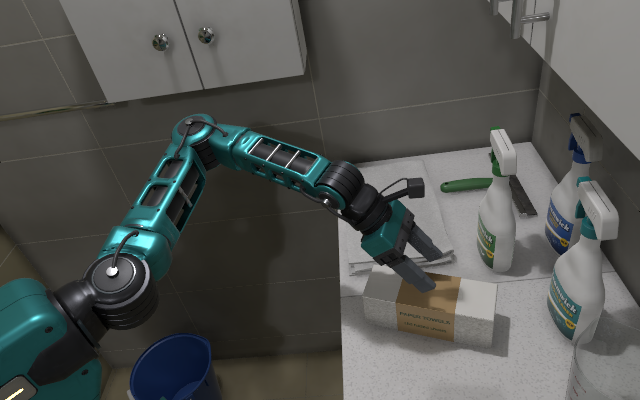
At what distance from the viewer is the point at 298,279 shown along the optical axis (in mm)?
1581

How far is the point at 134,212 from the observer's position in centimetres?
72.2

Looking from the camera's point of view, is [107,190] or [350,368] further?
[107,190]

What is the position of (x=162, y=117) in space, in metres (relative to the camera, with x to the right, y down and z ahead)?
(-0.407, -0.213, 1.202)

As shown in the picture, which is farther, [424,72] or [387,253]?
[424,72]

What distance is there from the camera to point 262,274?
1.57 m

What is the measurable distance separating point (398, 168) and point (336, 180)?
1.769 ft

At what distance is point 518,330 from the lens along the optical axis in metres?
0.81

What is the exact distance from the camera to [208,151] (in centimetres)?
82.2

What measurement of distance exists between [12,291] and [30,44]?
73.9 cm

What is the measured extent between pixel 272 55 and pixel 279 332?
114.2 centimetres

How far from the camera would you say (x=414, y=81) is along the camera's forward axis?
1134 mm

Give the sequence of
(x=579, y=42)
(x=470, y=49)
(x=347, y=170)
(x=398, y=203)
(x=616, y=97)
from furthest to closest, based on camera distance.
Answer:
(x=470, y=49) → (x=398, y=203) → (x=347, y=170) → (x=579, y=42) → (x=616, y=97)

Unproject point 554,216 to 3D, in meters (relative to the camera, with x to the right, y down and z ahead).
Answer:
(0.450, 0.032, 0.893)

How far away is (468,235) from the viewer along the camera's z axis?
1001mm

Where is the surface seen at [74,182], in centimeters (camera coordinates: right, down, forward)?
(-70.4, -5.0, 133.5)

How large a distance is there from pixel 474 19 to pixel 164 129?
80.6cm

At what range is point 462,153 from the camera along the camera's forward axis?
1.24 meters

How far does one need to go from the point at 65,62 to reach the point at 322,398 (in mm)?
1345

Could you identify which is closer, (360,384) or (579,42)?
(579,42)

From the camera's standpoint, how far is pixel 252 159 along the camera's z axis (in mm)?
767

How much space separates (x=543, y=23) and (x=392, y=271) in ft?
1.53

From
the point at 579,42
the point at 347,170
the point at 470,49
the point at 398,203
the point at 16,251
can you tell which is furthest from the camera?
the point at 16,251
